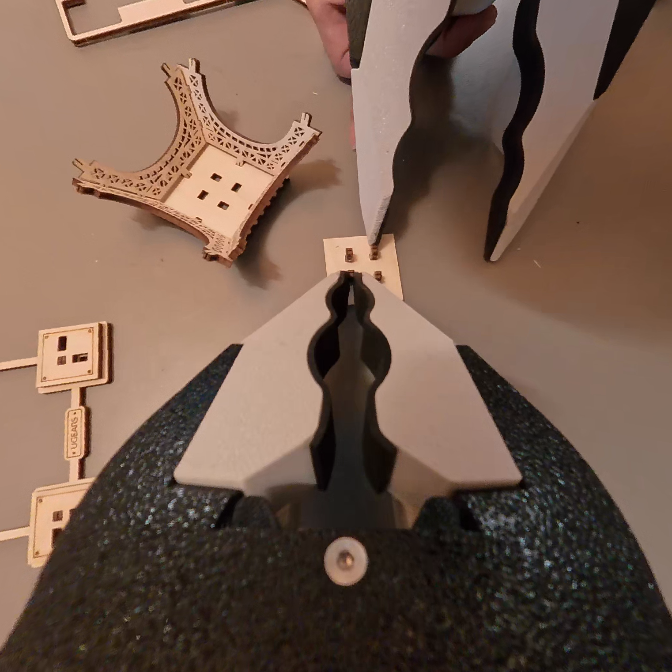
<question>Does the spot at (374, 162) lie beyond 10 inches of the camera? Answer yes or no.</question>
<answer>no</answer>
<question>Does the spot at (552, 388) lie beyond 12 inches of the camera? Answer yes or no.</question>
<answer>no</answer>
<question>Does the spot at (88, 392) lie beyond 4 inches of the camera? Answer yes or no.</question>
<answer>yes</answer>
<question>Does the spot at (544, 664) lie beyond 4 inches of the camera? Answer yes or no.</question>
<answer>no</answer>
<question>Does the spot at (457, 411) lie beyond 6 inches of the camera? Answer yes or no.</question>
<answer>no</answer>
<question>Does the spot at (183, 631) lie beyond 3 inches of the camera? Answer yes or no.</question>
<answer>no</answer>
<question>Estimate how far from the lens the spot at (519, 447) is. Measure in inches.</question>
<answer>About 3 inches.</answer>
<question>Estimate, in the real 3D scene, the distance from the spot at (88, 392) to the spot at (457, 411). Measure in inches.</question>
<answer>Around 6 inches, point to point.</answer>
